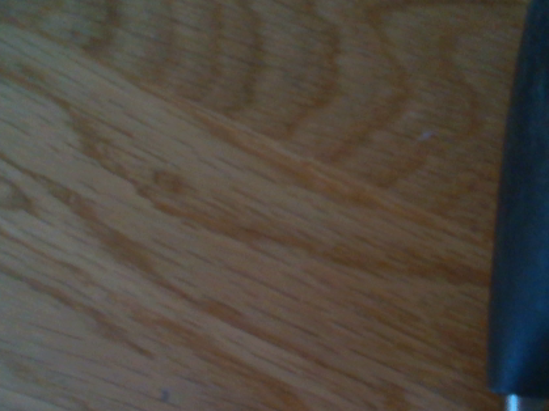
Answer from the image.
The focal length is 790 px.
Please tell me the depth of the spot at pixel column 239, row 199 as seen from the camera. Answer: 16.3 centimetres
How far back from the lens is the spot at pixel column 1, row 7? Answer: 16.8 centimetres
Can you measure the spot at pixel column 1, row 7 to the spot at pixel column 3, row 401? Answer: 8.0 centimetres
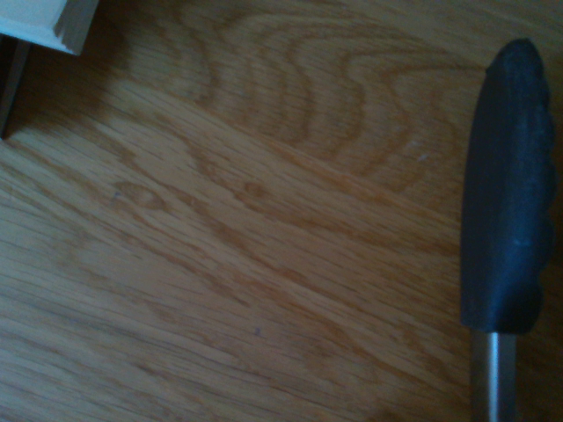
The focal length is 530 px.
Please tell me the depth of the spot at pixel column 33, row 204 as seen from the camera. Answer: 16.1 centimetres
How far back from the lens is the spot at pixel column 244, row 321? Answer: 15.9 centimetres
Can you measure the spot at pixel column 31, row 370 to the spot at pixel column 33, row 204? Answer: 4.8 centimetres
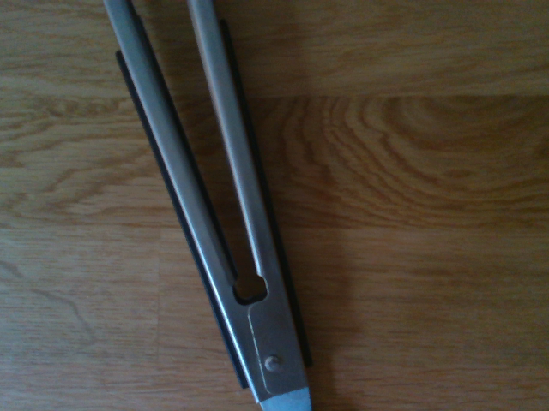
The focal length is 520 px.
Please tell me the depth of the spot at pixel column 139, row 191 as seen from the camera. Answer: 19.1 centimetres
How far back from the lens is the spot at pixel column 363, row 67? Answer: 18.4 centimetres
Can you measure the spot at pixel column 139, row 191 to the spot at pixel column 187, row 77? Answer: 4.5 centimetres
